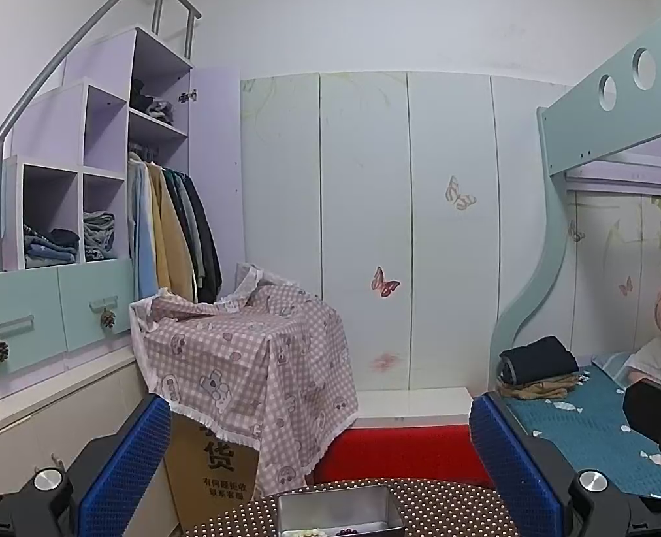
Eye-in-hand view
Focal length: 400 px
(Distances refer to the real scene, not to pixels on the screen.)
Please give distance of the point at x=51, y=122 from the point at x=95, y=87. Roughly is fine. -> approx. 0.2 m
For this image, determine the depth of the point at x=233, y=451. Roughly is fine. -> approx. 1.1 m
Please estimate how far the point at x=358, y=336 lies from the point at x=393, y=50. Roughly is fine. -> approx. 1.4 m
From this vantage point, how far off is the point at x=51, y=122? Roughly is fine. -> approx. 1.0 m
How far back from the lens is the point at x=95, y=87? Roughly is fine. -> approx. 1.1 m
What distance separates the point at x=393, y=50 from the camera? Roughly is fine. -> approx. 1.7 m
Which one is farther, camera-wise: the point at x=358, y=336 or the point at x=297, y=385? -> the point at x=358, y=336
